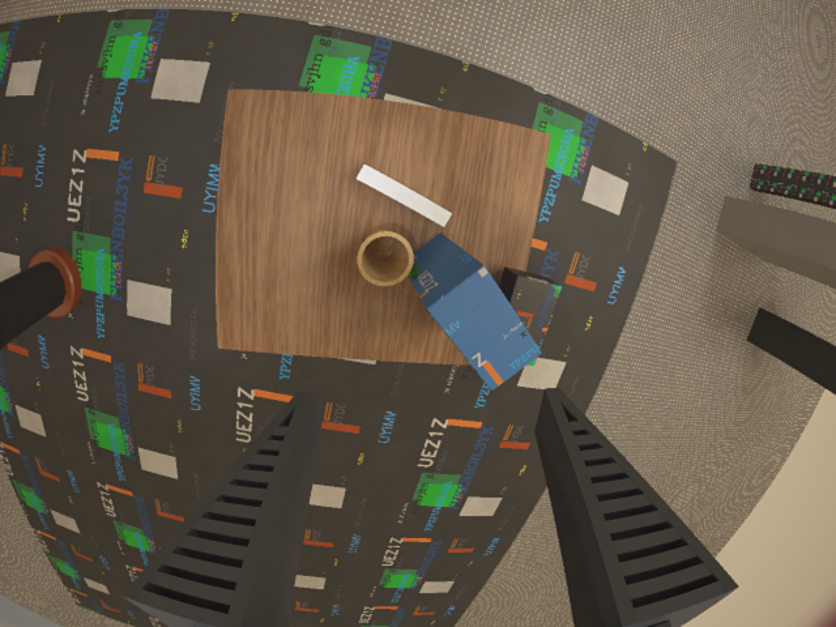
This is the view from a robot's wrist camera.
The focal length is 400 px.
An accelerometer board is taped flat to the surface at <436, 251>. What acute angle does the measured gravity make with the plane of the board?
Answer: 0°
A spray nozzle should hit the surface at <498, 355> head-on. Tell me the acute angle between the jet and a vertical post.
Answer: 0°
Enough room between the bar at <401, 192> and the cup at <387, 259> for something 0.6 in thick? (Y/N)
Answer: Y
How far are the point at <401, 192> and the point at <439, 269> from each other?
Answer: 4.2 in
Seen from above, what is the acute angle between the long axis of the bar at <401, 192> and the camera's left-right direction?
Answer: 30°
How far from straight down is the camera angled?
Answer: 23°
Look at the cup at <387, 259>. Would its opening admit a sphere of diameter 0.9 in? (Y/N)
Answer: Y
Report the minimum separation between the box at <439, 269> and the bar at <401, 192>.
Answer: 0.3 in
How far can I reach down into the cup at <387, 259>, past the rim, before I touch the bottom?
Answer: 2.4 in
